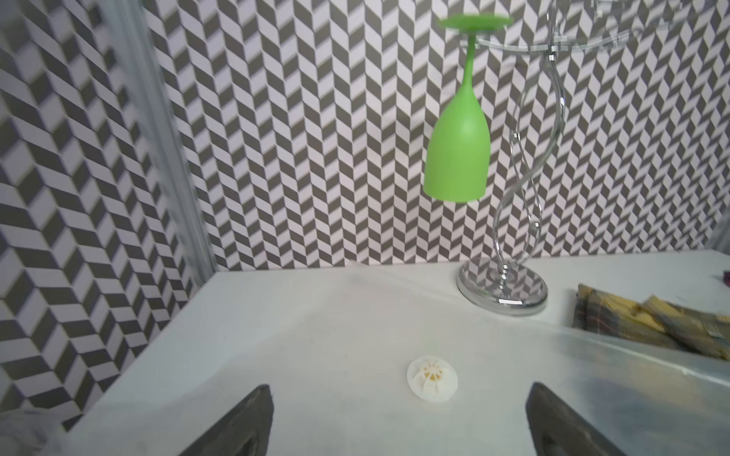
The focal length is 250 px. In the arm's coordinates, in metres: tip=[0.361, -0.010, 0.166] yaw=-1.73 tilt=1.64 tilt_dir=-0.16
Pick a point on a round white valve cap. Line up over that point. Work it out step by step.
Round white valve cap: at (432, 376)
Going straight down, the gripper lands: below the image
Offset right in the image ≈ 0.060 m
Offset up in the image ≈ 0.134 m
Image right, in the arm's axes = (cos(yaw), sin(yaw)) = (cos(-1.73), sin(-1.73)) = (-0.159, -0.987)
Image up, in the arm's axes = (-sin(yaw), cos(yaw)) = (0.987, -0.159)
Move = offset right × image right + offset up × image up = 0.060 × (-0.159, -0.987) + 0.134 × (0.987, -0.159) = (0.123, -0.081) m
Target = tip + move = (0.361, -0.010) + (0.123, -0.081) = (0.484, -0.091) m
Length of the move = √(0.123² + (-0.081)²) = 0.147 m
Lined up before moving (within 0.02 m)? 0.147 ≥ 0.02, so no
